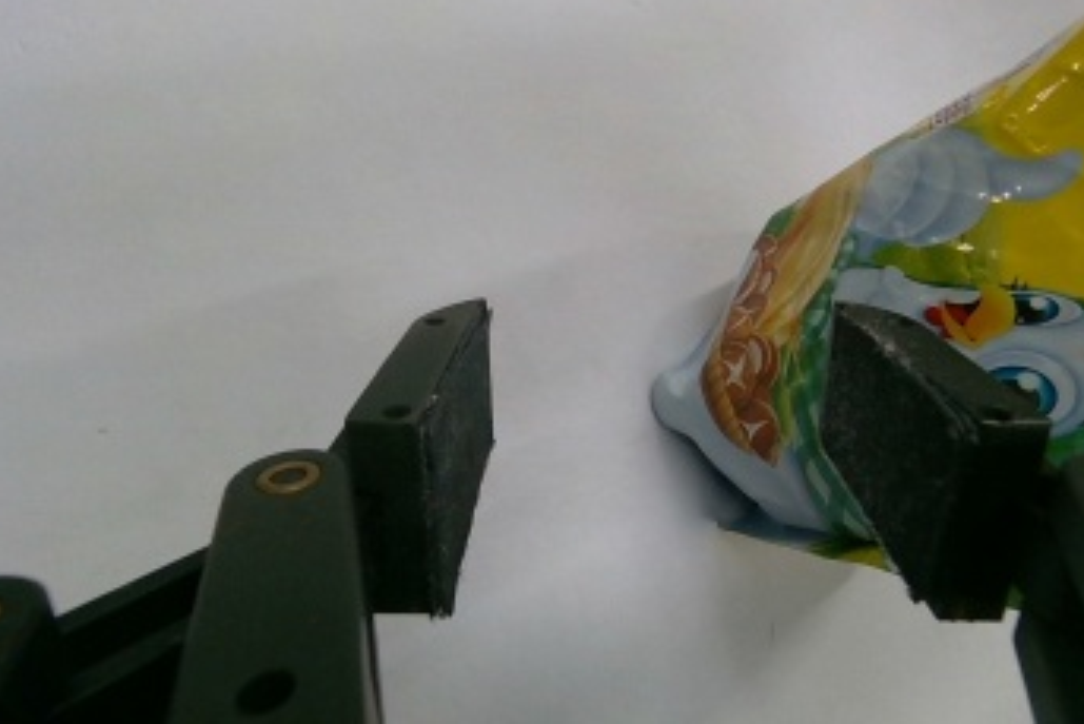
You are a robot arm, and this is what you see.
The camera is 146 mm above the work surface.
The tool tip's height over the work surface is 53 mm.
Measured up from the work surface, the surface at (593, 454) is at 0 mm.
